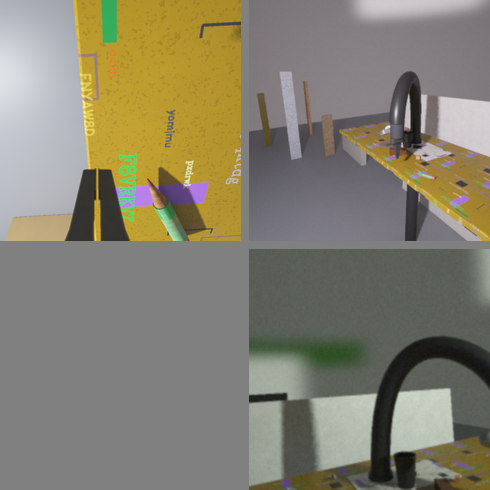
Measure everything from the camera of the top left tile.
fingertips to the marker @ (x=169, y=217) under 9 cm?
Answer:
no
